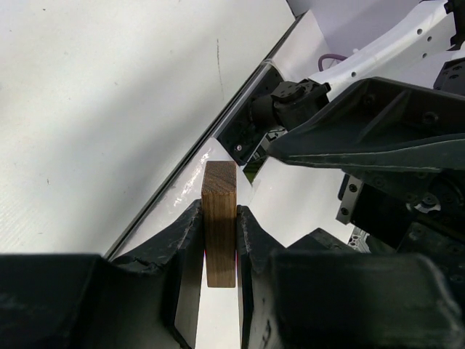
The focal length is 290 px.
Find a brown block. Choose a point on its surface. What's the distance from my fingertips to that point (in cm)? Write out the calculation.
Where the fingertips would meet: at (220, 209), depth ≈ 14.9 cm
Brown block: at (219, 187), depth ≈ 12.3 cm
Forward = object depth - fingertip depth = 12.3 - 14.9 = -2.6 cm
Right of the fingertips ≈ 0.0 cm
Down from the fingertips ≈ -1.2 cm
Total distance = √(forward² + right² + down²) = √((-2.6)² + 0.0² + (-1.2)²) = 2.9 cm
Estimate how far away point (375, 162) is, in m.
0.117
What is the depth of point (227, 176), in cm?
13.1
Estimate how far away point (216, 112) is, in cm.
47.5
